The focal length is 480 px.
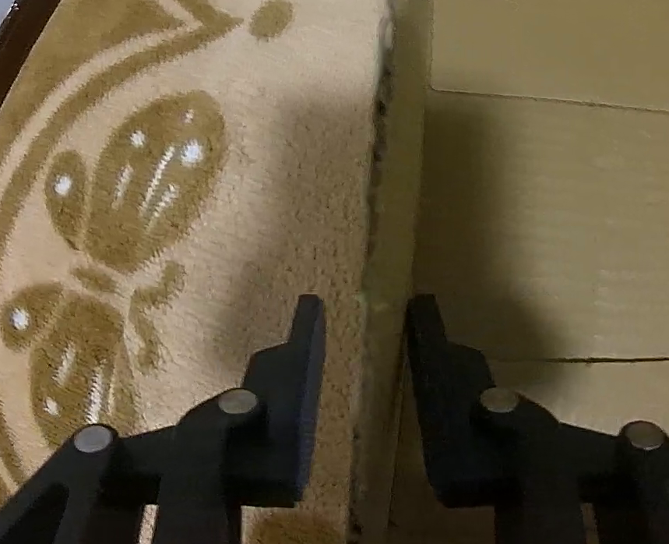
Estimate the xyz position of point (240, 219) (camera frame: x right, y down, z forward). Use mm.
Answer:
(-38, -21, 193)

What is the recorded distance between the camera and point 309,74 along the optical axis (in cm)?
19.6

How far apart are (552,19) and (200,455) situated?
0.20m

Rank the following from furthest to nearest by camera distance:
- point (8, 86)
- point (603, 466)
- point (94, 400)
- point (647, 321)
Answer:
point (8, 86)
point (94, 400)
point (647, 321)
point (603, 466)

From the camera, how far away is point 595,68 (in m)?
0.16

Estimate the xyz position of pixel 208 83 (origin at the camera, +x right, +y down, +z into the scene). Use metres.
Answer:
(-0.061, -0.087, 0.209)

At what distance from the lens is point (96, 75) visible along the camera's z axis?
0.760ft

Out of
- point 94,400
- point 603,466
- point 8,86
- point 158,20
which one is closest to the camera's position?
point 603,466

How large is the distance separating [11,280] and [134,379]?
0.338ft

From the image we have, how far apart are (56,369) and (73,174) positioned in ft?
0.33

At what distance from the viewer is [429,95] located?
173mm

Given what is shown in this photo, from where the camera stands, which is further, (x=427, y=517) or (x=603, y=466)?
(x=427, y=517)

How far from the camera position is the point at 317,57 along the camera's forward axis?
0.20 metres

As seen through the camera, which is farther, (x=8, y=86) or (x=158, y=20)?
(x=8, y=86)

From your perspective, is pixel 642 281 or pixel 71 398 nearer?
pixel 642 281

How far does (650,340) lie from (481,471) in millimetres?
122

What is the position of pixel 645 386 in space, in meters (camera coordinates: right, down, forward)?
(0.113, 0.048, 0.149)

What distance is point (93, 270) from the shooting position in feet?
0.69

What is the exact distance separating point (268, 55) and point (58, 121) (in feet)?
0.44

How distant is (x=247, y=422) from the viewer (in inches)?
3.10

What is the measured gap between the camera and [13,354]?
8.55 inches

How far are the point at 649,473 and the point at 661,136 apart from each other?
15.2 centimetres

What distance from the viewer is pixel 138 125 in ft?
0.71
